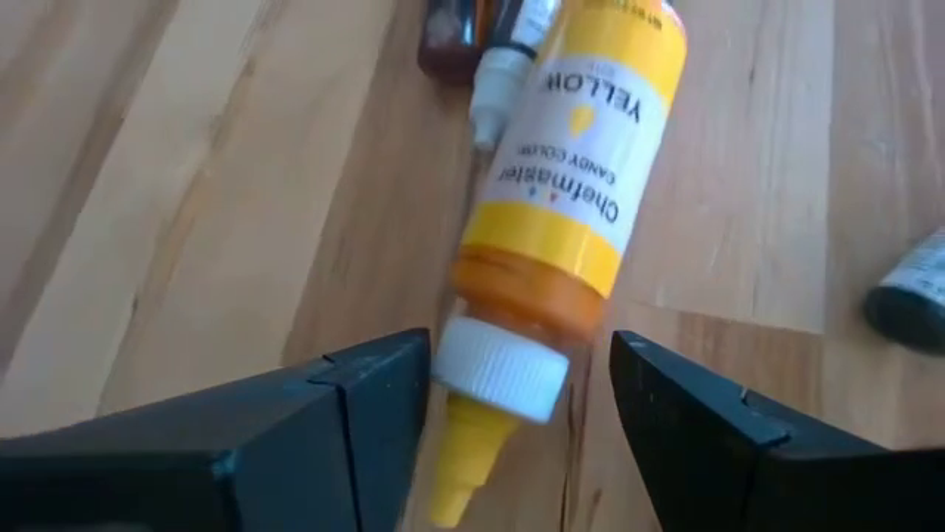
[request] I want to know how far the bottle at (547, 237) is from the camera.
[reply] 3.7 inches
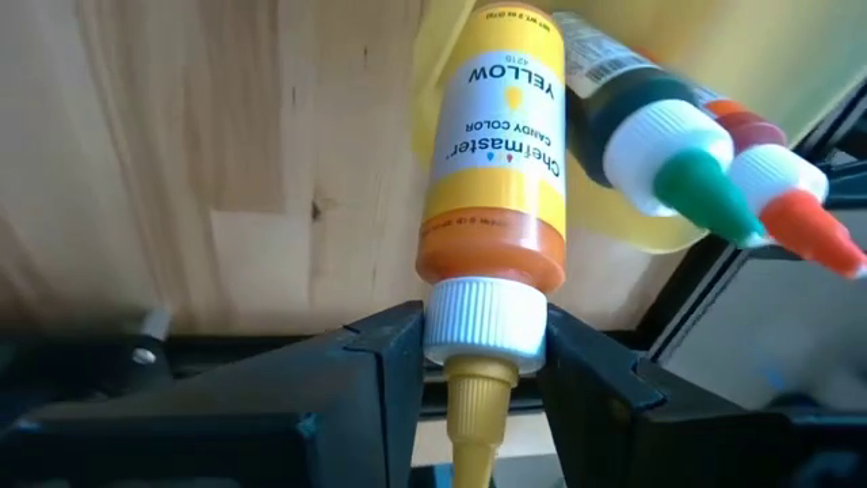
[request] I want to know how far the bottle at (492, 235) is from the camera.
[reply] 3.5 inches
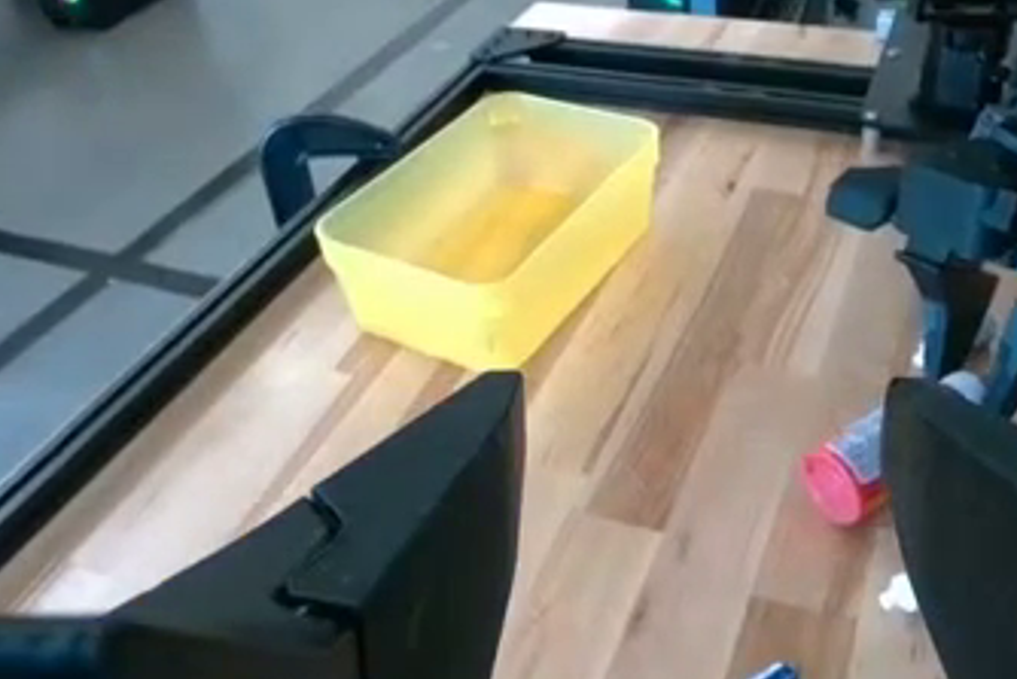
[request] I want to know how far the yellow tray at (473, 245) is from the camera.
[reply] 24.8 inches
